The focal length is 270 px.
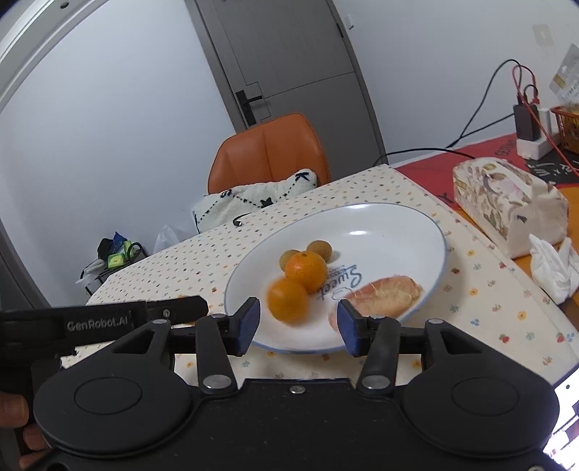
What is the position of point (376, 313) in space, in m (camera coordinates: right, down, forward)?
(0.057, 0.052, 0.182)

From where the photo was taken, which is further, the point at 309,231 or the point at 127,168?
the point at 127,168

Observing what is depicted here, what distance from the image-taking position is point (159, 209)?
69.08 inches

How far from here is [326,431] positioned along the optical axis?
4.2 cm

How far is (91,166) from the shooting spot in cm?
153.7

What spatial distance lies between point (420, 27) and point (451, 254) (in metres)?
1.031

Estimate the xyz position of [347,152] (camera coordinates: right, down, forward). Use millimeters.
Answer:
(334, -583, 1735)

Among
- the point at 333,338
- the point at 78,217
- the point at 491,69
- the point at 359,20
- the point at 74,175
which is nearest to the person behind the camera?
the point at 333,338

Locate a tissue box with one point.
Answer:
(507,207)

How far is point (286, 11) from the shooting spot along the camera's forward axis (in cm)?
127.3

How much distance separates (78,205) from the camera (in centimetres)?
163.5

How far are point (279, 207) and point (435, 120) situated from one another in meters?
0.923

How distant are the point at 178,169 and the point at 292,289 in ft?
5.654

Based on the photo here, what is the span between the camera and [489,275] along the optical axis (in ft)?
0.625

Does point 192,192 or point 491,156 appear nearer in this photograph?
point 491,156

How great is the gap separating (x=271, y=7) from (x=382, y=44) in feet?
2.602

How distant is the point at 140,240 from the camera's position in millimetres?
1830

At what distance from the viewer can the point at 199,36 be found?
4.183 feet
